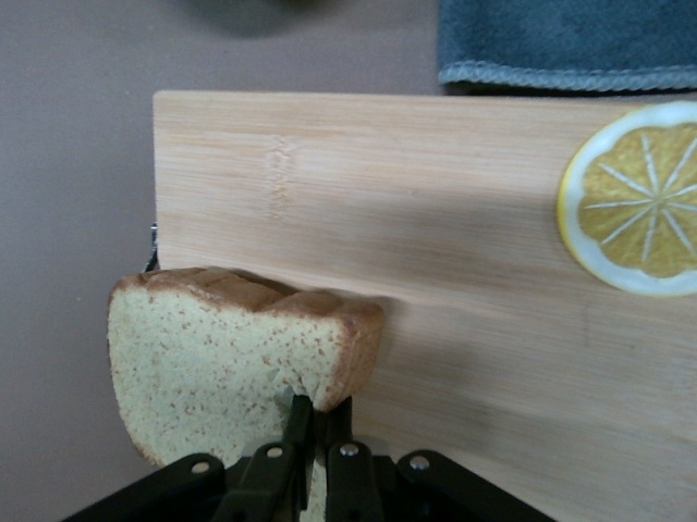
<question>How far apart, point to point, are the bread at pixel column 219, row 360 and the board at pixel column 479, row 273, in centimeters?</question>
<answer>Approximately 10.3 centimeters</answer>
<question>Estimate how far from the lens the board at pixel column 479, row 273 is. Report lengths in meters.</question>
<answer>Approximately 0.156 meters</answer>
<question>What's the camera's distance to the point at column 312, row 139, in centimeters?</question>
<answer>Approximately 17.1 centimeters</answer>
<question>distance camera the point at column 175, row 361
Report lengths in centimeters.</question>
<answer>Approximately 17.1 centimeters</answer>
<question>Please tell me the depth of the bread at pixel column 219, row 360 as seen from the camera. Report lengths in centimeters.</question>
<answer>Approximately 16.1 centimeters</answer>
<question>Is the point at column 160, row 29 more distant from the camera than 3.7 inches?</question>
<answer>Yes</answer>
